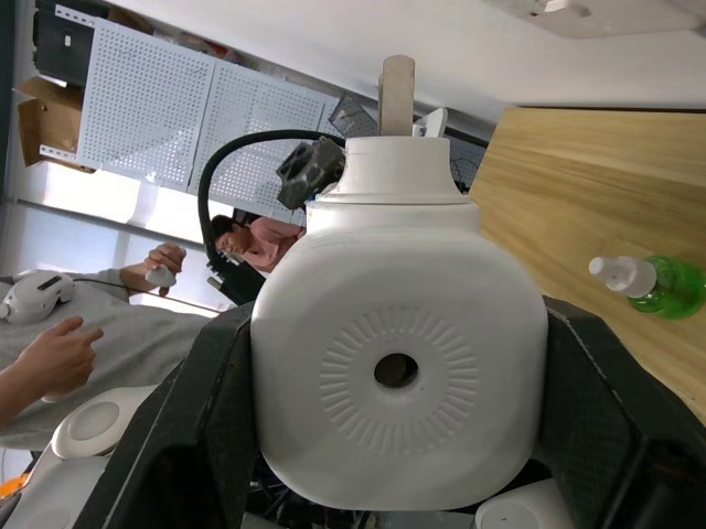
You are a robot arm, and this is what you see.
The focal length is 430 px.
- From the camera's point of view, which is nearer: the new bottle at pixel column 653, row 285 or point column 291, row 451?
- Point column 291, row 451.
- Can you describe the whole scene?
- The view appears turned sideways, with a large white device with black arms in the foreground and a wooden surface with a white-topped green bottle on the right. On the left, a person in a grey shirt holds a small white object with a cable, and someone in pink is visible farther back. White perforated panels and a cardboard box are in the background.
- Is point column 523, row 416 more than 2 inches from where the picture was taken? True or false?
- True.
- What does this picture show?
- A white robot wrist or gripper housing fills the middle of the view, with a wooden tabletop holding a green bottle on the right and people in a workspace on the left.
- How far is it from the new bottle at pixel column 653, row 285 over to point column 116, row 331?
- About 37 inches.
